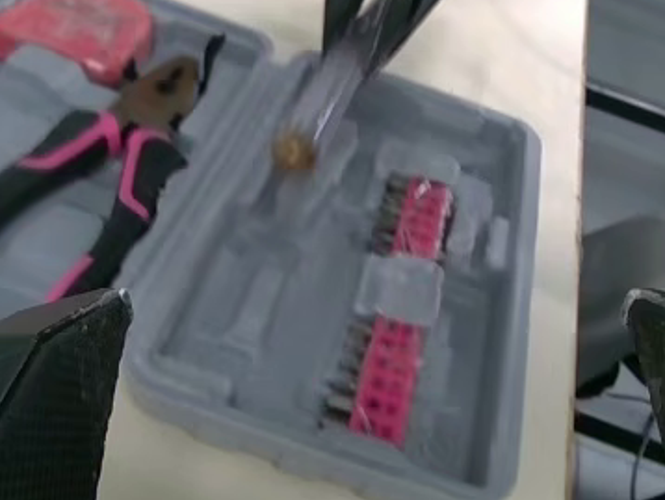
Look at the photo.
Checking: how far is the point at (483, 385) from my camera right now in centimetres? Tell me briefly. Estimated at 24.0 centimetres.
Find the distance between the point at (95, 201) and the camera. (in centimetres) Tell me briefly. Looks like 25.5 centimetres.
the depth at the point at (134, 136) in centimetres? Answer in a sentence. That's 27.1 centimetres.
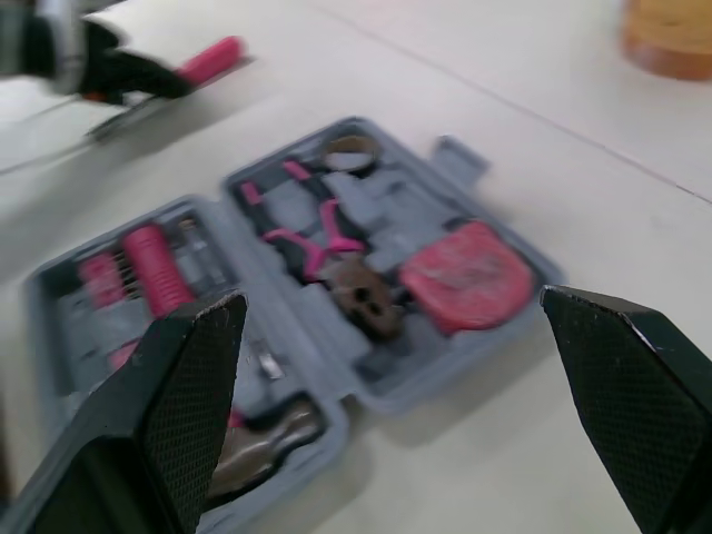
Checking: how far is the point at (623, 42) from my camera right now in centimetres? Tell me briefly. Estimated at 36.2 centimetres.
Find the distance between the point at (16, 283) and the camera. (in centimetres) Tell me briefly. Looks like 27.9 centimetres.
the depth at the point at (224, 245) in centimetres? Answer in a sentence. That's 25.4 centimetres.
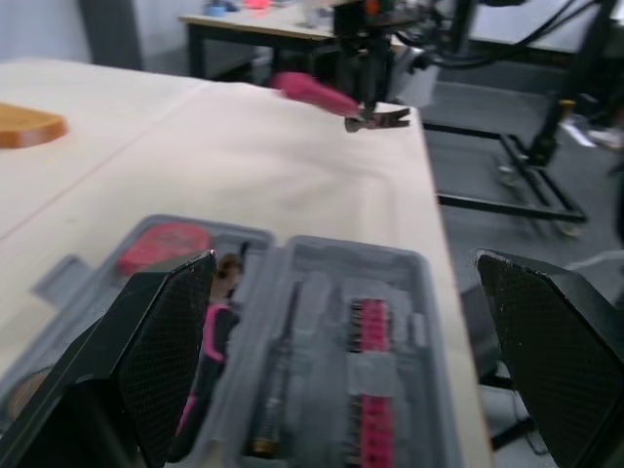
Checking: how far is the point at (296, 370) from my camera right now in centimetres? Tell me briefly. Estimated at 23.5 centimetres.
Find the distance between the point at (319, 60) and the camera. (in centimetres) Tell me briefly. Looks like 31.4 centimetres.
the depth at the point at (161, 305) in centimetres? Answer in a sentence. That's 6.8 centimetres.
